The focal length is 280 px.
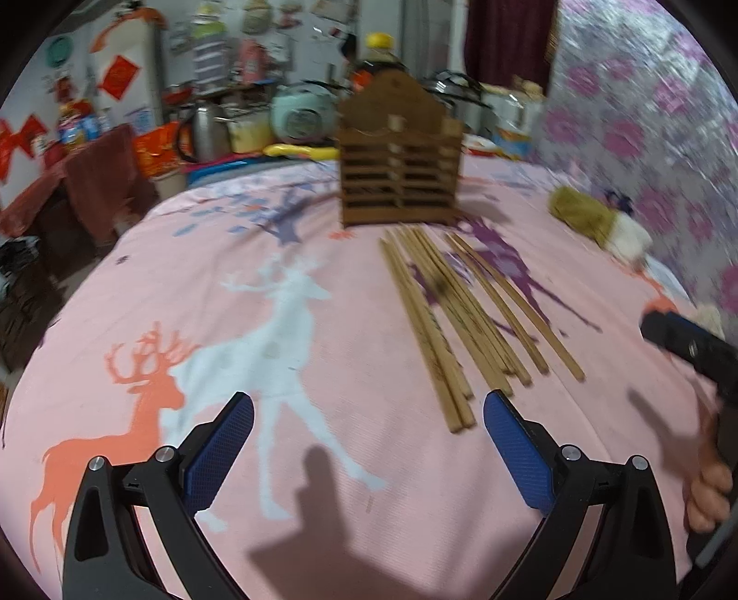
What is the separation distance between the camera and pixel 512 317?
0.656 ft

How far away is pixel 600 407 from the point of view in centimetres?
13.7

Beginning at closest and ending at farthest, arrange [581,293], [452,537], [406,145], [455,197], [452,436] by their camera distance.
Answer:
[452,537]
[452,436]
[581,293]
[406,145]
[455,197]

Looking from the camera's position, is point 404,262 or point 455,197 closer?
point 404,262

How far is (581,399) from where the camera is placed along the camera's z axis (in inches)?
5.67

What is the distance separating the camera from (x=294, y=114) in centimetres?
69.9

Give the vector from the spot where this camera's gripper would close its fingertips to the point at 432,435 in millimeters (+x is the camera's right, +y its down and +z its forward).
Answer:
(33, 29, 9)

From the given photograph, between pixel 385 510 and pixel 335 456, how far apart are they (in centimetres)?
3.8

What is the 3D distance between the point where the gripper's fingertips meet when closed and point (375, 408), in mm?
28

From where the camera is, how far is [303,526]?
10.4cm

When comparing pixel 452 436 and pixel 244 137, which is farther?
pixel 244 137

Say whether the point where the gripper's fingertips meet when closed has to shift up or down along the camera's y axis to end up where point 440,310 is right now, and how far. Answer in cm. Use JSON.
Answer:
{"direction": "up", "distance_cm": 3.8}

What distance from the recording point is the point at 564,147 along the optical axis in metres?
0.55

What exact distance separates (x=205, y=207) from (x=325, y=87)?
63.8cm

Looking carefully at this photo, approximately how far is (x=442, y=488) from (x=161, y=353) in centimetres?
21.7

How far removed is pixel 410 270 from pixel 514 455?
187 millimetres

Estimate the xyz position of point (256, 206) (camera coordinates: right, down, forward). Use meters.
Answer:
(-0.171, -0.162, 0.379)

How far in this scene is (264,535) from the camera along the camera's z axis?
0.10 m

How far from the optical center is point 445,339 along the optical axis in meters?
0.19

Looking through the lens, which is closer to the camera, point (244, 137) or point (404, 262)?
point (404, 262)

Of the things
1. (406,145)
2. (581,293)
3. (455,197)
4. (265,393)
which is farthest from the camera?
(455,197)

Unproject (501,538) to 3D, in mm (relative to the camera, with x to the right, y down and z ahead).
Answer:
(63, 108, 94)

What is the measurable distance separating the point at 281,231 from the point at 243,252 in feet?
0.17

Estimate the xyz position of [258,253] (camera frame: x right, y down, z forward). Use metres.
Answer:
(-0.117, -0.063, 0.275)

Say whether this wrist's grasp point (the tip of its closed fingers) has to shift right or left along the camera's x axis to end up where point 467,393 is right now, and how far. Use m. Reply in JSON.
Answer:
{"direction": "right", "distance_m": 0.058}

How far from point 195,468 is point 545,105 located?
0.95m

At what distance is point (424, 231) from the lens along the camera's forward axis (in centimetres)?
29.6
